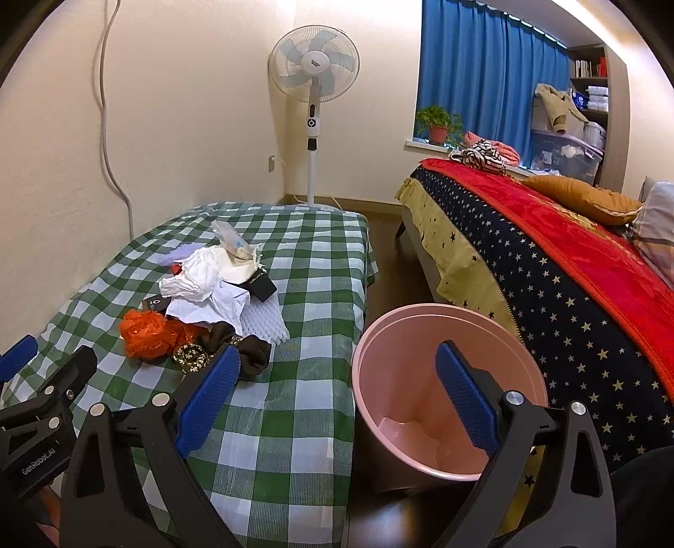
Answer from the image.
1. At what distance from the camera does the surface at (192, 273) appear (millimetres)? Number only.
242
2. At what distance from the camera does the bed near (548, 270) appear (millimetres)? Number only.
255
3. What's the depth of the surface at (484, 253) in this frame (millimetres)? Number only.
422
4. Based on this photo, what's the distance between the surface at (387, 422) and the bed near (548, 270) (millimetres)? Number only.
405
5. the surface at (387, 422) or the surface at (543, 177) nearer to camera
surface at (387, 422)
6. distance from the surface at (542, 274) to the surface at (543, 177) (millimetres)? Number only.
755
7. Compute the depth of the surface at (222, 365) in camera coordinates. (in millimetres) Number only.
89
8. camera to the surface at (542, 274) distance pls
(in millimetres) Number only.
263
